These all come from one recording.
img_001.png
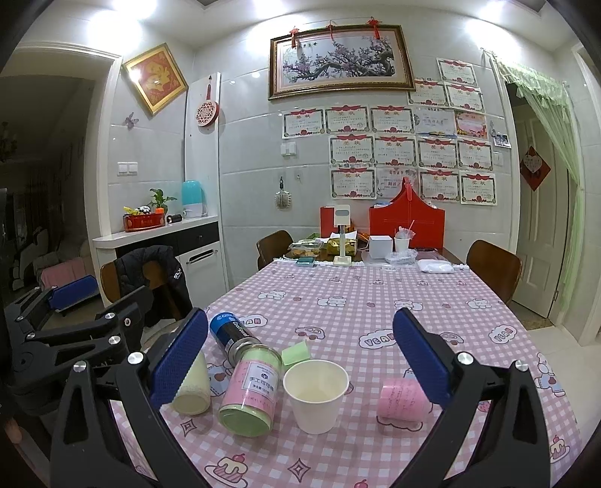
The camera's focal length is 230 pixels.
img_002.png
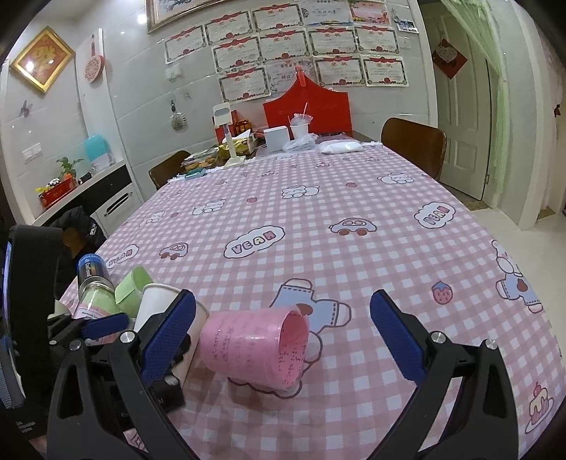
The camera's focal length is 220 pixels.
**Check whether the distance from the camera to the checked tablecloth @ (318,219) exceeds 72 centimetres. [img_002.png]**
No

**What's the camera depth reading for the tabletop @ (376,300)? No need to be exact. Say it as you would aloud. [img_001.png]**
Sixty centimetres

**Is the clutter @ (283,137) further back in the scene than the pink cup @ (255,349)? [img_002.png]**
Yes

